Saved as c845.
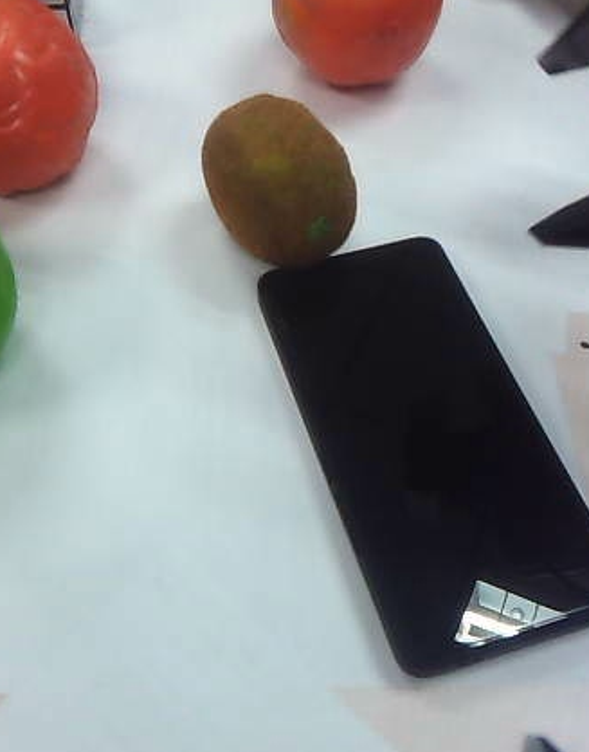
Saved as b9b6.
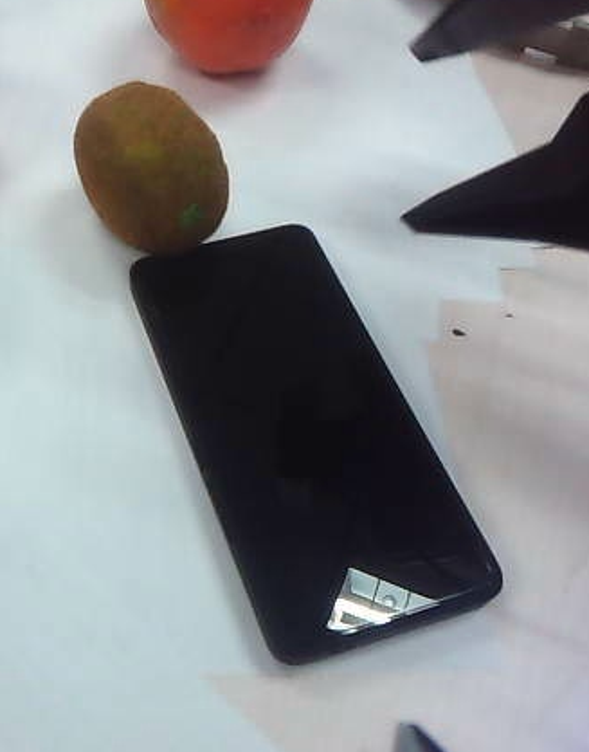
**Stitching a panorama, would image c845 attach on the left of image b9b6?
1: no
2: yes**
2

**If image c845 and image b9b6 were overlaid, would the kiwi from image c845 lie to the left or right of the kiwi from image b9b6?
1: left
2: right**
2

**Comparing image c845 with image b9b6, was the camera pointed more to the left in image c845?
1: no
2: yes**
2

